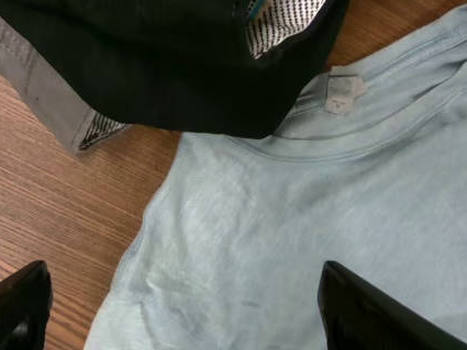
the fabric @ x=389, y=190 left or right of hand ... right
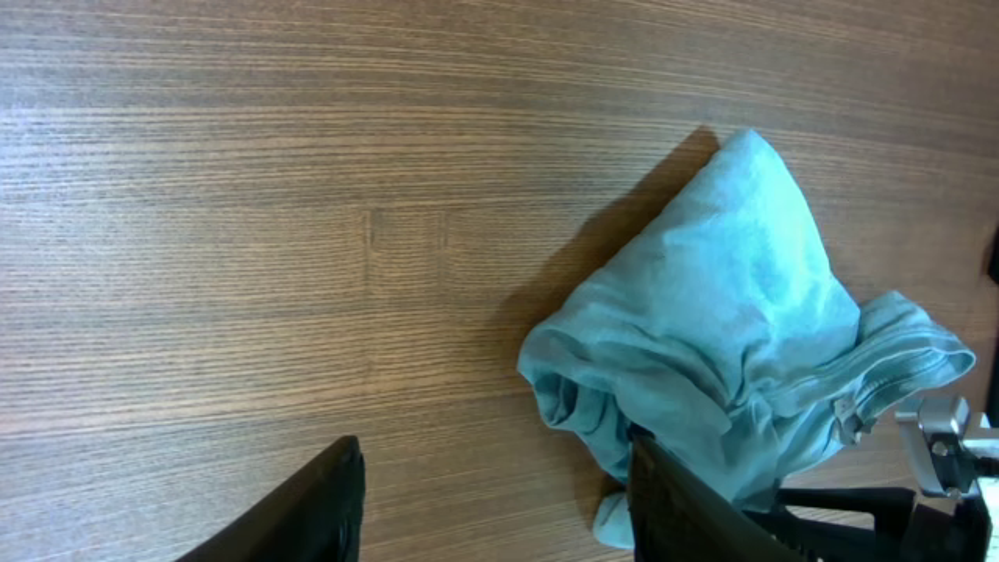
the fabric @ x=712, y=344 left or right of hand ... right
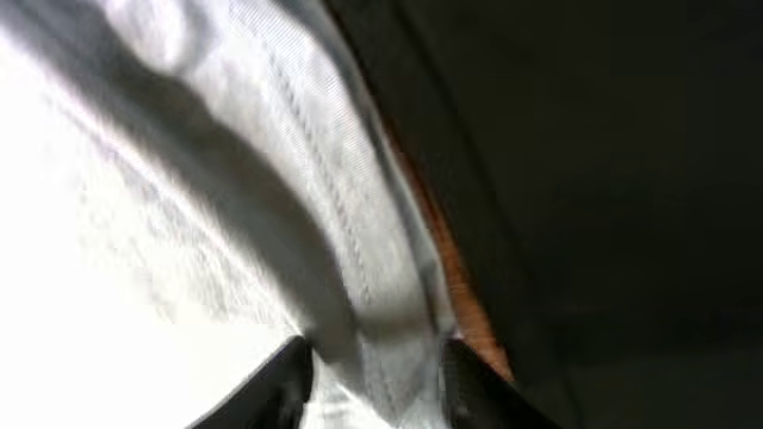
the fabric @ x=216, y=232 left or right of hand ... left
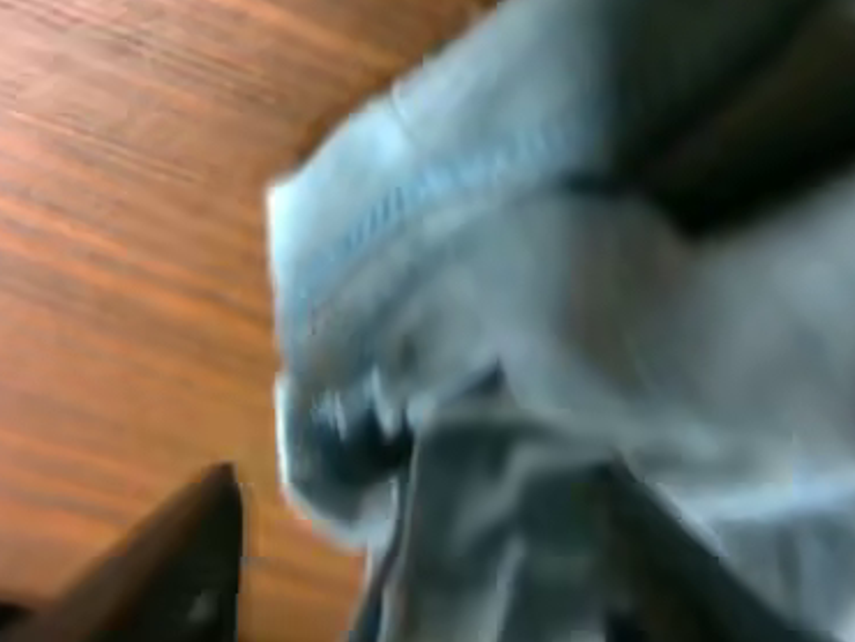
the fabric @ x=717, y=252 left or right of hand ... right
